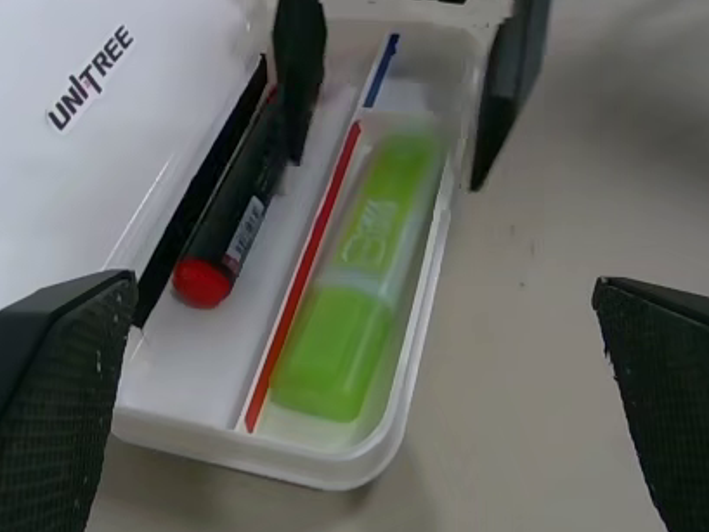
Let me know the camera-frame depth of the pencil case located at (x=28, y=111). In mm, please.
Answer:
about 202 mm
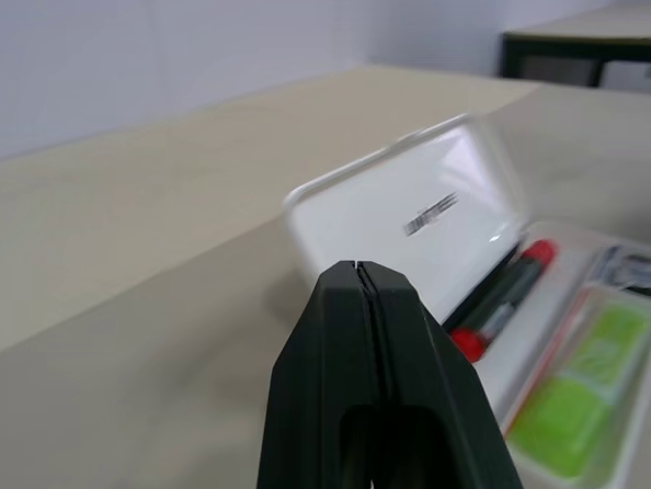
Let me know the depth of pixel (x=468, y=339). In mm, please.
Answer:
about 206 mm
